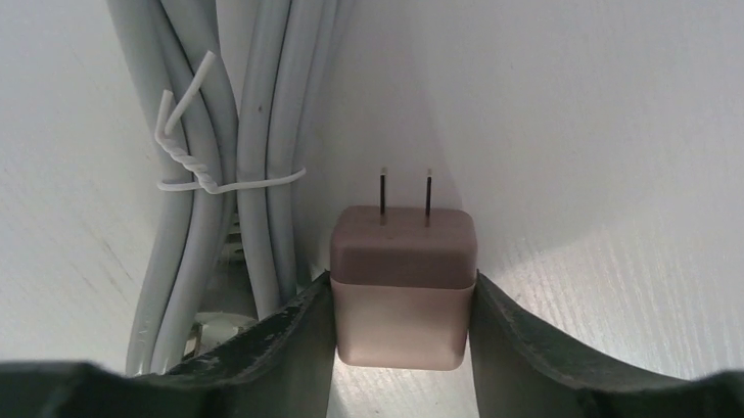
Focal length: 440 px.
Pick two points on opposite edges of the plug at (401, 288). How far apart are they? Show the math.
Real span ≈ 4.8 cm
Edge pixels: (399, 367), (405, 208)
Apparent span = √((405 - 399)² + (367 - 208)²) = 159 px
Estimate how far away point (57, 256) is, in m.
0.156
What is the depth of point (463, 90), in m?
0.126
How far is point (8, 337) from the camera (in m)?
0.172
